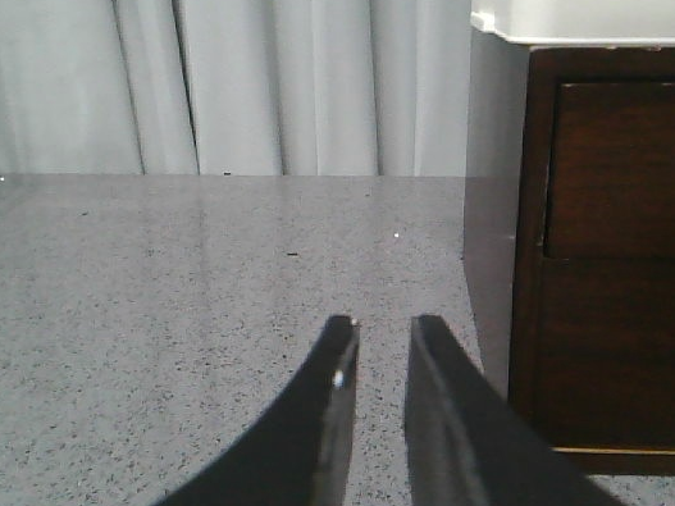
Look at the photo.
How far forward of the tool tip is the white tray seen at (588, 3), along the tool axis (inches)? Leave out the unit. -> 6.4
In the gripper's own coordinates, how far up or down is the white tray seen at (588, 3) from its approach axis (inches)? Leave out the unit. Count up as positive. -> +1.9
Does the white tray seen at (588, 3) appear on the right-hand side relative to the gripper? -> Yes
